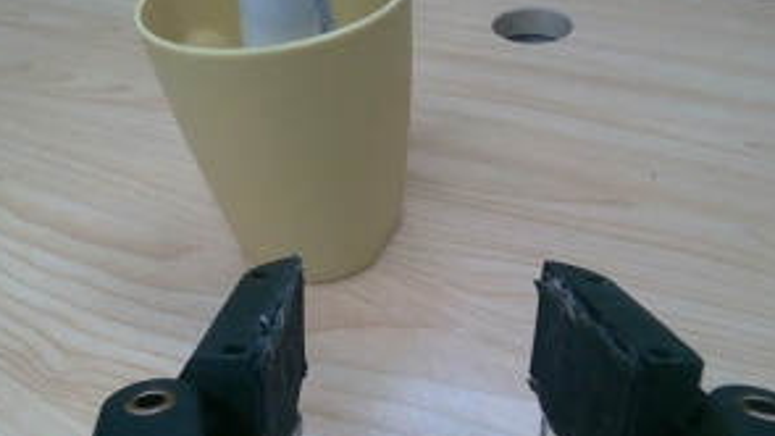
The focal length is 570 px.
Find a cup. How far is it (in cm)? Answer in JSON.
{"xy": [285, 119], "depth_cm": 16.4}
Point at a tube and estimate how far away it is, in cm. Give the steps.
Pixel: (282, 3)
Edges: (239, 10), (328, 2)
Size in the image = √((328 − 239)² + (10 − 2)²) = 89 px
True size ≈ 2.4 cm
Distance from the camera = focal length × true size / size in the image = 570 × 2.4 / 89 = 15.4 cm
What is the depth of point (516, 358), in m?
0.198
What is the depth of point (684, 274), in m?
0.216
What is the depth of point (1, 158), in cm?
31.0
